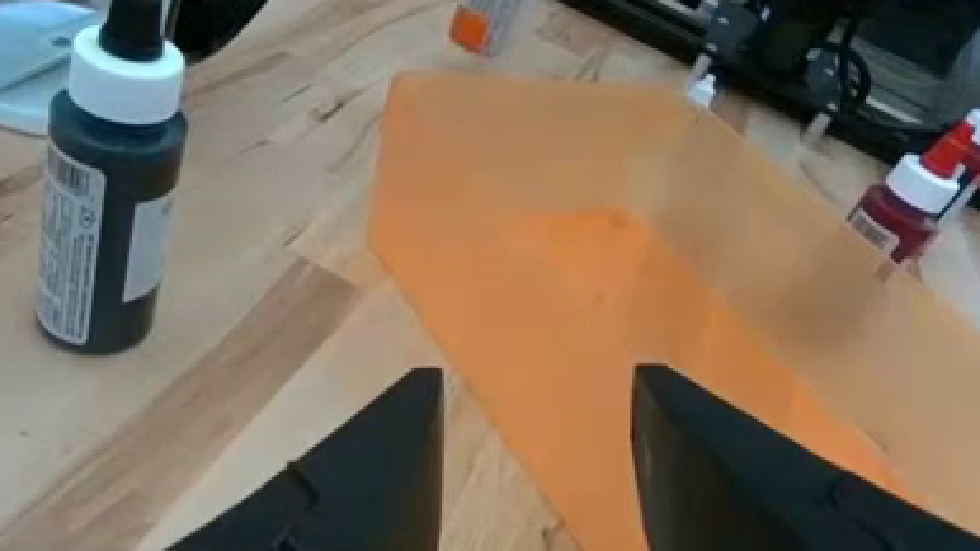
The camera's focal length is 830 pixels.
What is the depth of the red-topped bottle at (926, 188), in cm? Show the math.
Physical size ≈ 2.8 cm
Edges: (897, 165), (947, 205)
Size in the image = √((947 − 897)² + (205 − 165)²) = 64 px
Distance = focal length × physical size / size in the image = 830 × 2.8 / 64 = 36.3 cm
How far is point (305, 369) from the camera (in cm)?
28.2
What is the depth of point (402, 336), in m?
0.312
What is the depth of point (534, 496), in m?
0.272
